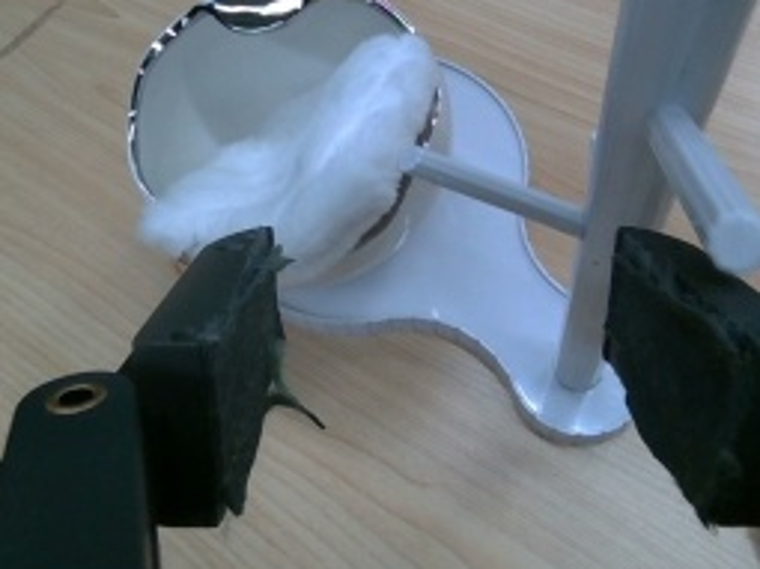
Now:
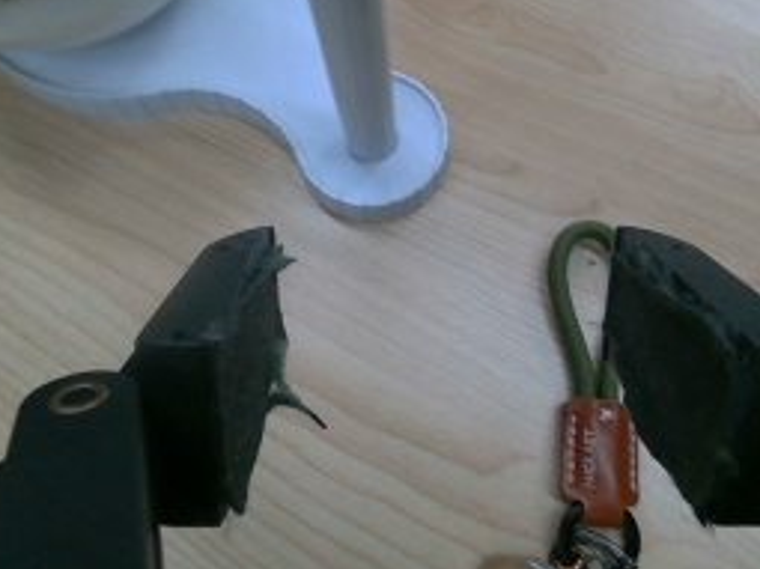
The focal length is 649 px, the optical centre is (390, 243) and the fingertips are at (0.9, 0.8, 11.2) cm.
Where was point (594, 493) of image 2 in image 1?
out of view
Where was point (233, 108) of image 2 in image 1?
[447, 332]
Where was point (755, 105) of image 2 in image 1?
out of view
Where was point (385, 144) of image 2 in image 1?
[592, 376]
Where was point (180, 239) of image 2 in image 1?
[400, 452]
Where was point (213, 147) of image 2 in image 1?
[428, 367]
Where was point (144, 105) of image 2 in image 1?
[369, 329]
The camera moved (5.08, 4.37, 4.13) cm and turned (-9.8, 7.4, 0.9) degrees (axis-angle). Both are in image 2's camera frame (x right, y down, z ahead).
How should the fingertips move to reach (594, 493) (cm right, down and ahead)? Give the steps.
Same point in image 1: out of view, so can't triangulate
Estimated depth ≈ 20.5 cm
Right of the camera = (x - centre x) · depth / focal length = (594 - 390) · 20.5 / 649 = 6.4 cm
Down from the camera = (y - centre y) · depth / focal length = (493 - 243) · 20.5 / 649 = 7.9 cm
From the fingertips = (right, down, depth) - fingertips = (6.4, 7.9, 20.5) - (0.9, 0.8, 11.2) = (5.5, 7.1, 9.3) cm
Between the fingers? no
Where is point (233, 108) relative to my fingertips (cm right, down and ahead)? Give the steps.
Same point in image 1: (447, 332)
Lens distortion: small
Corrected for the turn = (447, 332) rotated by (9.8, -7.4, -0.9) degrees = (363, 220)
Shift in x = 363 - 233 = 130 px
Pixels from centre = 363 - 390 = -27 px
Depth = (focal length · move right - pixels from centre · move ahead) / shift = (649 · 5.08 - (-27) · 4.13) / 130 = (3296.92 - (-111.51)) / 130 = 3408.43 / 130 = 26.2 cm
Right of the camera = (x - centre x) · depth / focal length = (233 - 390) · 26.2 / 649 = -6.3 cm
Down from the camera = (y - centre y) · depth / focal length = (108 - 243) · 26.2 / 649 = -5.4 cm
From the fingertips = (right, down, depth) - fingertips = (-6.3, -5.4, 26.2) - (0.9, 0.8, 11.2) = (-7.2, -6.2, 15.0) cm
Between the fingers? no
